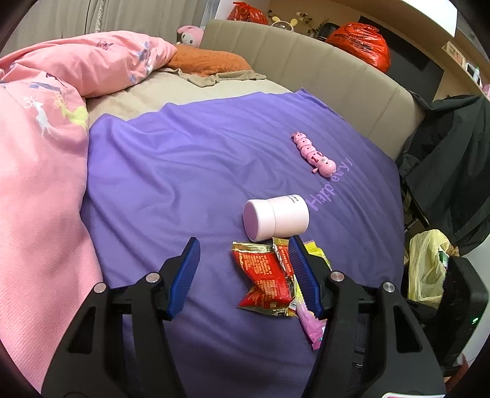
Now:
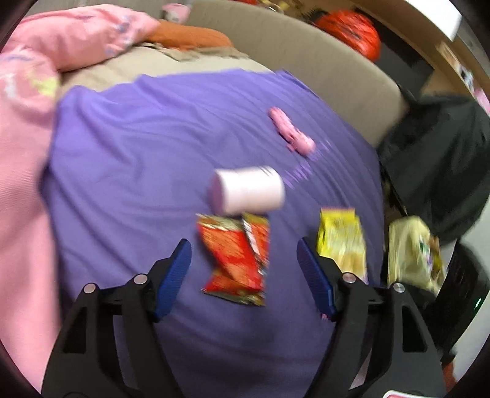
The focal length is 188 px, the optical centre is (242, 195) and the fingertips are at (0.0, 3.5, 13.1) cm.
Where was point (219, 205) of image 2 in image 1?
[252, 233]
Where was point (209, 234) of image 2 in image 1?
[245, 258]
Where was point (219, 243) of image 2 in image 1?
[251, 264]
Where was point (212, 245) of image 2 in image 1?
[245, 267]
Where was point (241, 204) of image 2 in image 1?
[271, 230]
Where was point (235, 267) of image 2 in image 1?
[266, 283]
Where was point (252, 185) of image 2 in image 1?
[281, 211]
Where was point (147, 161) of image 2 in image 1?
[183, 191]
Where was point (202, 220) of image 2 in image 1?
[238, 247]
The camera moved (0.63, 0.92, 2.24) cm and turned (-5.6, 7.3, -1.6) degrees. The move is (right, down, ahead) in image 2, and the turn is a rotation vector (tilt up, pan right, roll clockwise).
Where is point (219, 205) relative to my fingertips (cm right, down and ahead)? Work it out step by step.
In image 1: (252, 233)
Lens distortion: small
Corrected for the turn = (252, 233) rotated by (5.6, -7.3, 1.6) degrees = (227, 214)
Disparity in y = 214 − 205 = 9 px, too small to triangulate
Depth ≈ 18.9 cm
Right of the camera = (x − centre x) × depth / focal length = (219 − 242) × 18.9 / 188 = -2.3 cm
Down from the camera = (y − centre y) × depth / focal length = (205 − 195) × 18.9 / 188 = 1.0 cm
From the fingertips = (right, down, depth) − fingertips = (-2.3, 1.0, 18.9) − (0.0, 3.5, 13.1) = (-2.3, -2.5, 5.8) cm
Between the fingers? no
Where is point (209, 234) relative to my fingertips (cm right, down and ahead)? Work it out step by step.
In image 1: (245, 258)
Lens distortion: too large to triangulate
Depth ≈ 15.7 cm
Right of the camera = (x − centre x) × depth / focal length = (209 − 242) × 15.7 / 188 = -2.8 cm
Down from the camera = (y − centre y) × depth / focal length = (234 − 195) × 15.7 / 188 = 3.3 cm
From the fingertips = (right, down, depth) − fingertips = (-2.8, 3.3, 15.7) − (0.0, 3.5, 13.1) = (-2.8, -0.2, 2.6) cm
Between the fingers? no
